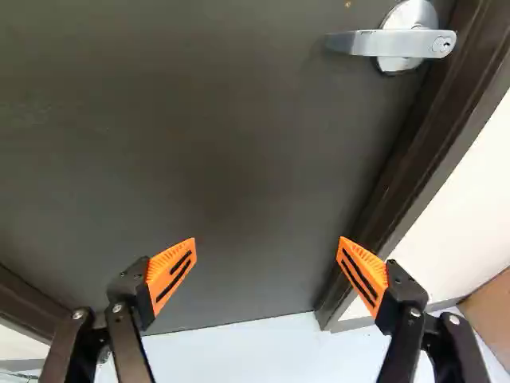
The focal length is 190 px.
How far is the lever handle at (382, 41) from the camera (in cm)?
21.4
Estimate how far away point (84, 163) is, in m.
0.305
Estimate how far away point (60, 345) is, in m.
0.083
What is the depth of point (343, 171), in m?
0.390
